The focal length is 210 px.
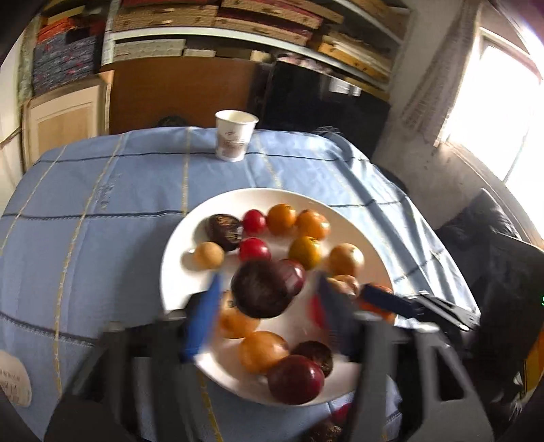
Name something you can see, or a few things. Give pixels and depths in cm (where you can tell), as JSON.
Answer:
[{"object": "white paper cup", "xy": [235, 139], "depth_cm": 34.2}, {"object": "blue checked tablecloth", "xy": [102, 221], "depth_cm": 21.2}, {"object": "white plate", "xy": [177, 245], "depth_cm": 18.8}, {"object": "can", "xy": [12, 381]}, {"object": "dark purple fruit", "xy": [267, 289], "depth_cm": 10.8}]

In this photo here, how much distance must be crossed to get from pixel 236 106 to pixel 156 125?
0.453 meters

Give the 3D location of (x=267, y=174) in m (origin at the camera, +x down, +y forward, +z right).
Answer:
(-0.090, 0.376, -0.003)

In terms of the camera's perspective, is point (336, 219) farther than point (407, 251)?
No

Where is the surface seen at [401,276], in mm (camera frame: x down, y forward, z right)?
(85, 282, 213)

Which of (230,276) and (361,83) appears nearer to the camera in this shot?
(230,276)

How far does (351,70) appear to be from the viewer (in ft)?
3.481

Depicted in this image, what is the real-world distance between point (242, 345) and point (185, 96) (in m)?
1.150

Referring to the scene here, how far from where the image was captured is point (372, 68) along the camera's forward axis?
3.363ft

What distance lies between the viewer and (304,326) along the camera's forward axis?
7.54 inches

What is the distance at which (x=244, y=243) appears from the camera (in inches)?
8.35

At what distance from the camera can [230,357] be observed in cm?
14.8

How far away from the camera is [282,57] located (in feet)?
3.149

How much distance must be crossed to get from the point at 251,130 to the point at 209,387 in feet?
1.231

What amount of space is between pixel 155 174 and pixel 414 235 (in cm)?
50.5

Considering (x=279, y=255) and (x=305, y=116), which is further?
(x=305, y=116)

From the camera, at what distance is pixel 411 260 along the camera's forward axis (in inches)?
11.82

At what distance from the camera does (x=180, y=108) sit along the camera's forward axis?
3.027 ft
